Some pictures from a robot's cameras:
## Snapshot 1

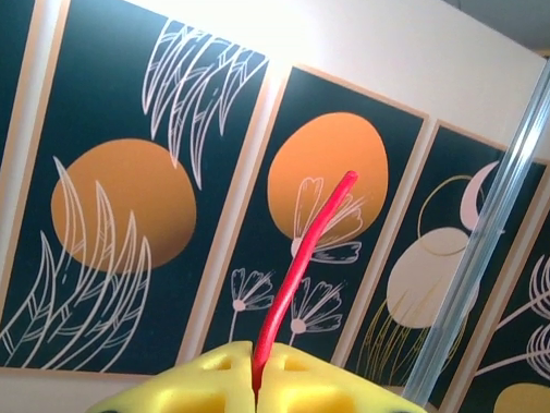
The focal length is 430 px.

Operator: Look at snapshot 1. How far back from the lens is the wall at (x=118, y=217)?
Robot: 26.8 inches
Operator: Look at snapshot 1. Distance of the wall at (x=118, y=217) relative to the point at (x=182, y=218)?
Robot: 4.2 inches
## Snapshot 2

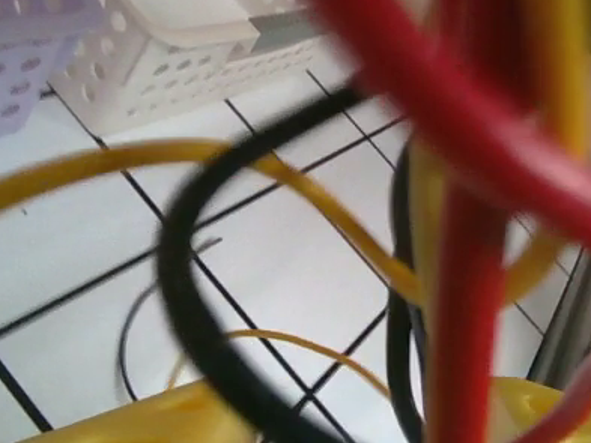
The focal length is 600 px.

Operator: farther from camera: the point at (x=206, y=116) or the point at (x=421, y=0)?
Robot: The point at (x=421, y=0)
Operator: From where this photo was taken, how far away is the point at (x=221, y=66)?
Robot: 12.7 inches
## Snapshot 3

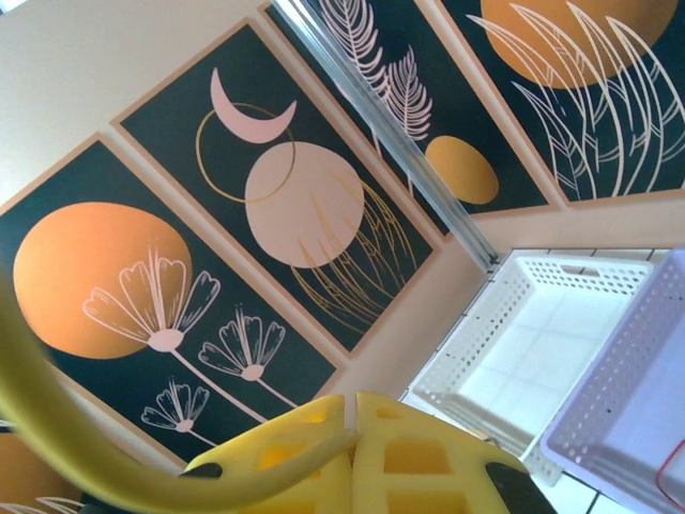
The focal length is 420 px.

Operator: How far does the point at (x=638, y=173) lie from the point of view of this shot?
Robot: 24.3 inches
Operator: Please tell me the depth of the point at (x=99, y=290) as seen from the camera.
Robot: 27.2 inches
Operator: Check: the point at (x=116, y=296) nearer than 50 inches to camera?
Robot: Yes
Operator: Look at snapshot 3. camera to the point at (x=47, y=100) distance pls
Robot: 25.9 inches
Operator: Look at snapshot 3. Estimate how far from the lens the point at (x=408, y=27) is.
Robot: 27.4 inches
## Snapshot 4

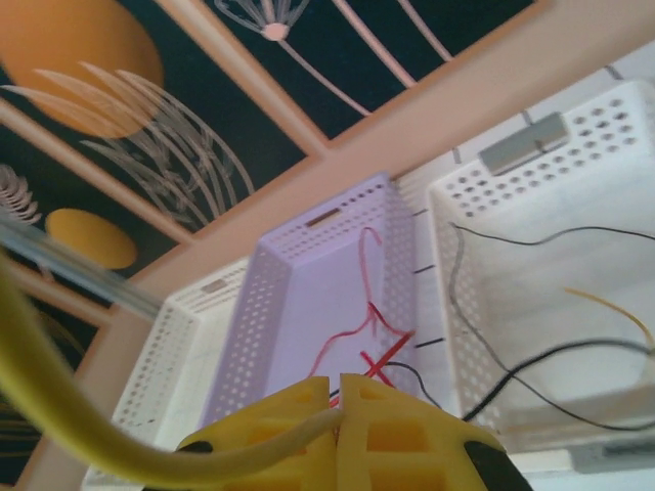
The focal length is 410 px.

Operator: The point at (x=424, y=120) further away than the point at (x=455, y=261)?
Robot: Yes
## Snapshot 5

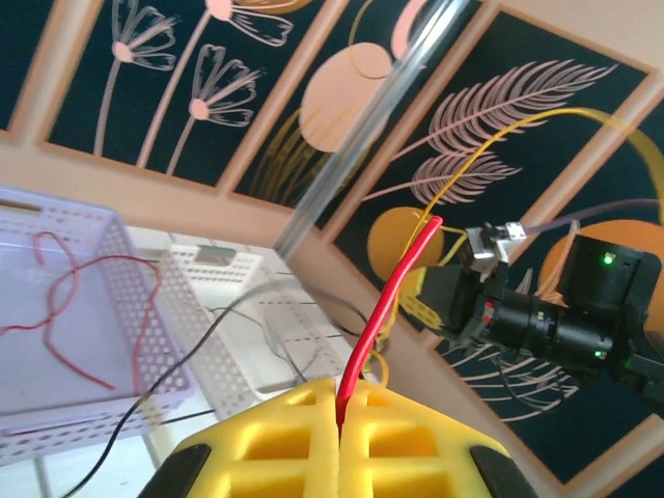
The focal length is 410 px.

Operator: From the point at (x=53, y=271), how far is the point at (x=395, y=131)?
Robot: 28.3 inches
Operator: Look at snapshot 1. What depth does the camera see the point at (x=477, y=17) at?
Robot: 33.8 inches
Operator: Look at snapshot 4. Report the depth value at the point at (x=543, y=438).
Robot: 12.1 inches
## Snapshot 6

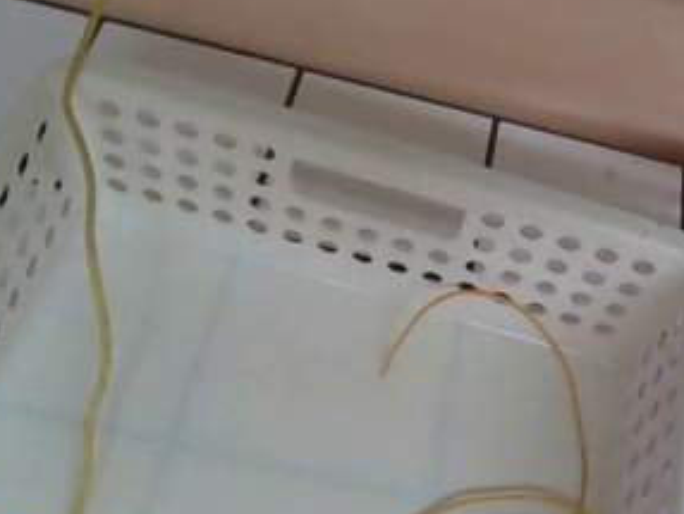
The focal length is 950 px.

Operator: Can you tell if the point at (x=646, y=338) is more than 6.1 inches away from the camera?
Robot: Yes
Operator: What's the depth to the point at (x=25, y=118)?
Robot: 13.4 inches
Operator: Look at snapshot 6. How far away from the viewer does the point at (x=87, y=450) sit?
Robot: 14.1 inches
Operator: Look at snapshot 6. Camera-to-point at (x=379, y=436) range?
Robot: 14.6 inches
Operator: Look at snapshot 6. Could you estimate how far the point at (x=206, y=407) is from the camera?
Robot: 14.6 inches
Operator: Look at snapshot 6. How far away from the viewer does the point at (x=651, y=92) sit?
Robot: 17.1 inches
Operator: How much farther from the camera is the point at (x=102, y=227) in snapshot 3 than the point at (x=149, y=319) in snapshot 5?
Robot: 7.8 inches
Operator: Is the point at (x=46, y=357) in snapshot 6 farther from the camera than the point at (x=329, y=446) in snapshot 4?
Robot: Yes
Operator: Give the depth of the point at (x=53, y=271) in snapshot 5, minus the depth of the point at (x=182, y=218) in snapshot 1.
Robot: -7.1 inches
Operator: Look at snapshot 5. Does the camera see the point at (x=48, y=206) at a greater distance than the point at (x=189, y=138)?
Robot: No
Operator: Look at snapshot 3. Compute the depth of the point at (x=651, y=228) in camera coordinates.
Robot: 26.4 inches
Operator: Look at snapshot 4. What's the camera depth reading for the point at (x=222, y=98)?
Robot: 22.7 inches
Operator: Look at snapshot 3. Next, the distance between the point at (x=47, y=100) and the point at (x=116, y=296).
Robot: 12.8 inches
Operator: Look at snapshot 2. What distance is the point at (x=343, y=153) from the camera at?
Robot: 16.6 inches
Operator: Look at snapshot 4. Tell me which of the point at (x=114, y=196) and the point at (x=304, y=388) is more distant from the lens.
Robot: The point at (x=114, y=196)
